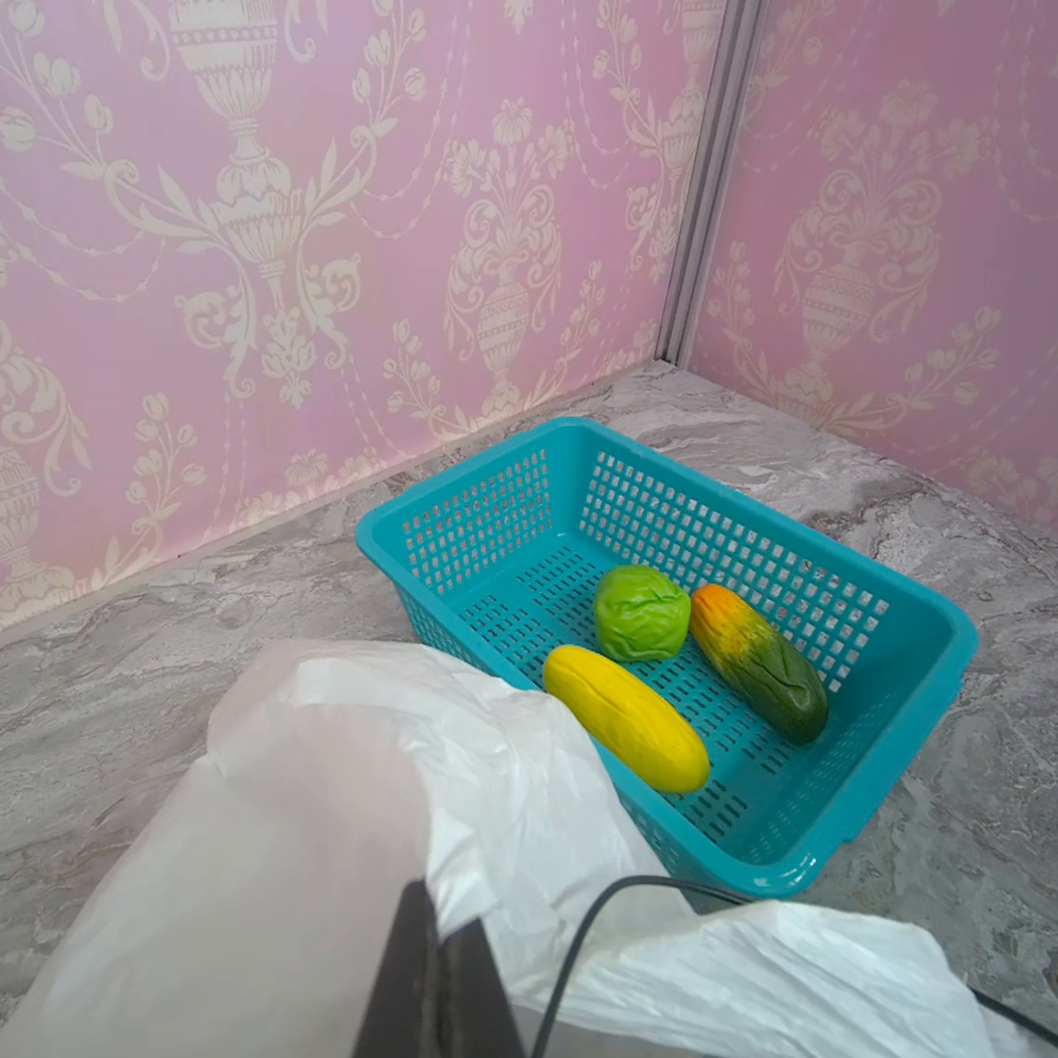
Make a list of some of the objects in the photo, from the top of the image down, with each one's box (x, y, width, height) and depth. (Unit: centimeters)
teal plastic basket: [357, 419, 621, 477], 59.1 cm
green cabbage: [593, 566, 98, 95], 47.3 cm
yellow cucumber: [543, 645, 167, 148], 41.3 cm

